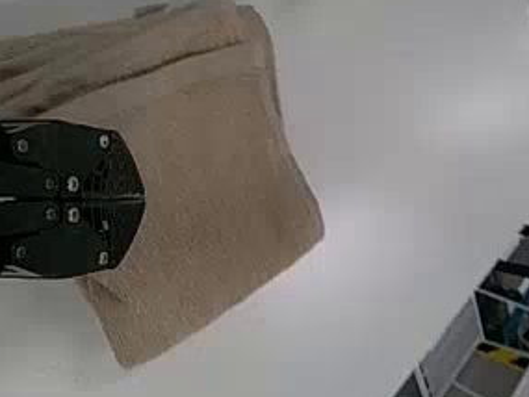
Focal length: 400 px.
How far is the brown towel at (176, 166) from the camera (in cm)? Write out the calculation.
Actual size: about 19.2 cm
Edges: (100, 24), (246, 295)
Apparent size = sqrt((246 - 100)^2 + (295 - 24)^2) = 308 px
Depth = focal length * actual size / apparent size = 400 * 19.2 / 308 = 24.9 cm
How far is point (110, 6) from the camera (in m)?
0.247
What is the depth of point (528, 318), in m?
2.365
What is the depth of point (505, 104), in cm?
56.9
